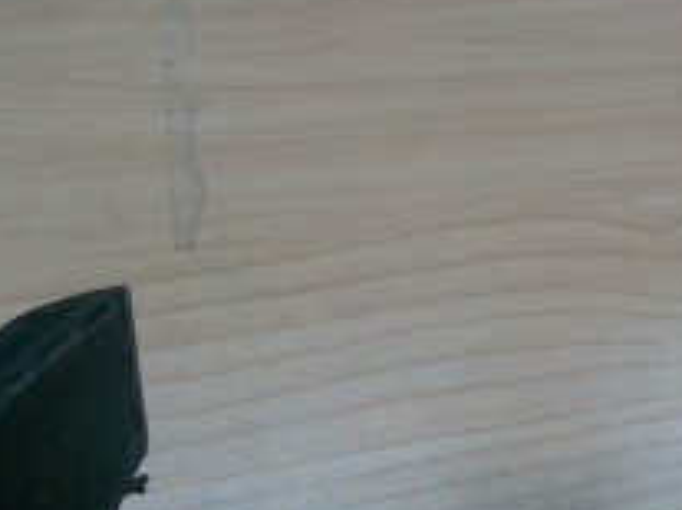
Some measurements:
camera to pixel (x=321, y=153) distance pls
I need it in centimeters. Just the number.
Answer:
21.3
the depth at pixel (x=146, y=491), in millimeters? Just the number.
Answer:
135
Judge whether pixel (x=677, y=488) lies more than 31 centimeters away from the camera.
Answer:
No
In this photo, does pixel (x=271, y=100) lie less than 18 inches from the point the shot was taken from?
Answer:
Yes
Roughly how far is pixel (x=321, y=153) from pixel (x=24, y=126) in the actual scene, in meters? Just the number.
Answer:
0.090
